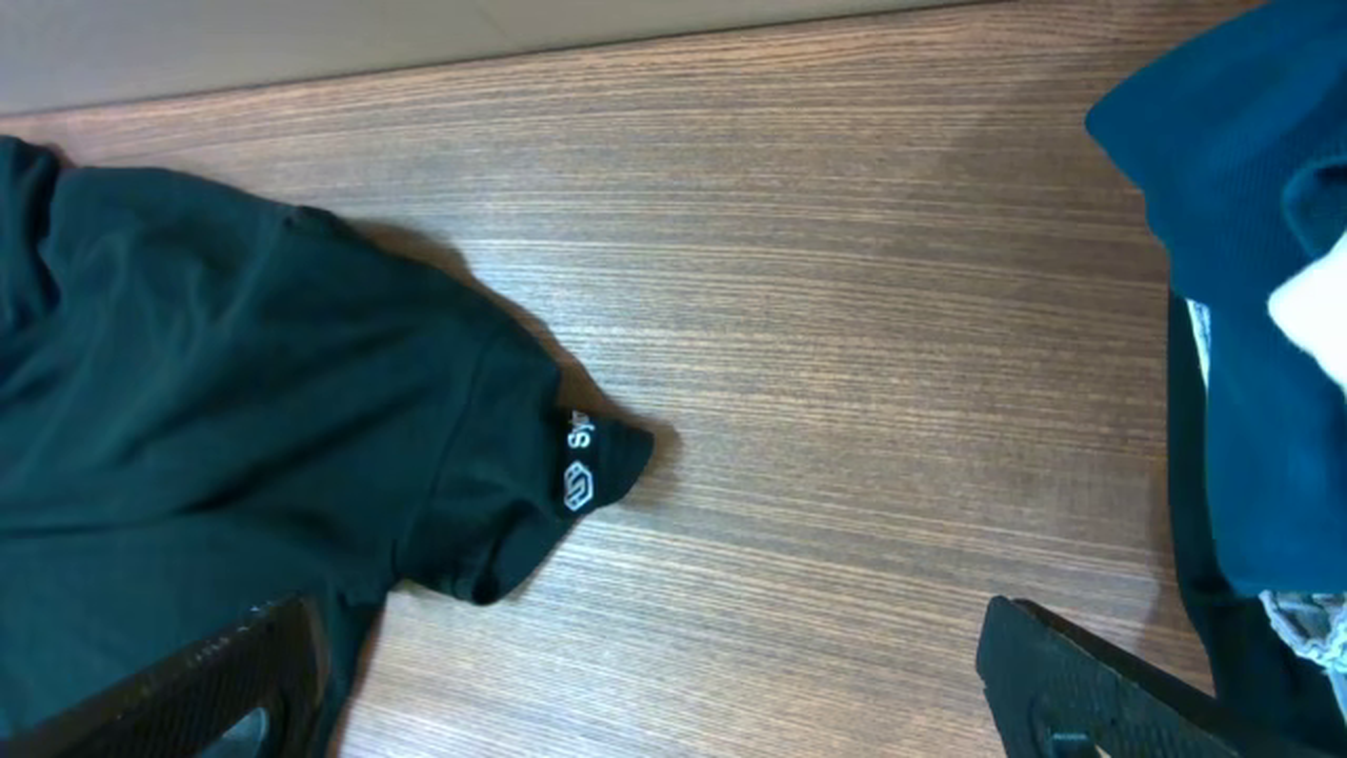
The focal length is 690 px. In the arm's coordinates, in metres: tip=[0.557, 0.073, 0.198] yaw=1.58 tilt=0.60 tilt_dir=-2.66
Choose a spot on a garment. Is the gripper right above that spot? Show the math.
Garment: at (287, 432)
Where the gripper would land: (810, 505)
Error right in the picture ≈ -0.267 m
Error up in the picture ≈ 0.029 m
Picture right, in the arm's axes = (cos(yaw), sin(yaw)) = (cos(1.58), sin(1.58)) = (-0.009, 1.000)
Picture up, in the arm's axes = (-sin(yaw), cos(yaw)) = (-1.000, -0.009)
Move = error right × picture right + error up × picture up = -0.267 × (-0.009, 1.000) + 0.029 × (-1.000, -0.009) = (-0.027, -0.267) m
Goal = tip + move = (0.557, 0.073) + (-0.027, -0.267) = (0.530, -0.194) m
Length of the move = √((-0.027)² + (-0.267)²) = 0.268 m
Lined up (within 0.02 m)? 0.268 ≥ 0.02, so no
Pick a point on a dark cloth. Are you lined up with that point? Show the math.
Dark cloth: at (1217, 127)
Where the gripper would land: (810, 505)
Error right in the picture ≈ 0.112 m
Error up in the picture ≈ 0.106 m
Picture right, in the arm's axes = (cos(yaw), sin(yaw)) = (cos(1.58), sin(1.58)) = (-0.009, 1.000)
Picture up, in the arm's axes = (-sin(yaw), cos(yaw)) = (-1.000, -0.009)
Move = error right × picture right + error up × picture up = 0.112 × (-0.009, 1.000) + 0.106 × (-1.000, -0.009) = (-0.107, 0.111) m
Goal = tip + move = (0.557, 0.073) + (-0.107, 0.111) = (0.450, 0.184) m
Length of the move = √((-0.107)² + 0.111²) = 0.154 m
Lined up (within 0.02 m)? 0.154 ≥ 0.02, so no
